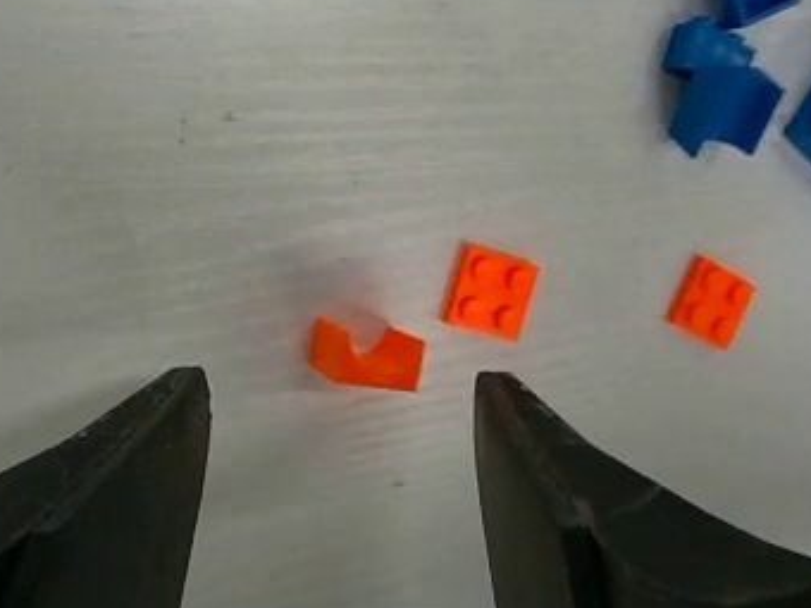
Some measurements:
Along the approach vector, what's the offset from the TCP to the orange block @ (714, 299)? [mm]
Approx. 43 mm.
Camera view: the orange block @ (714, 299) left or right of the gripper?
Right, no doubt.
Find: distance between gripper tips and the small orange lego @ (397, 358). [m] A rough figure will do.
My estimate: 0.02 m.
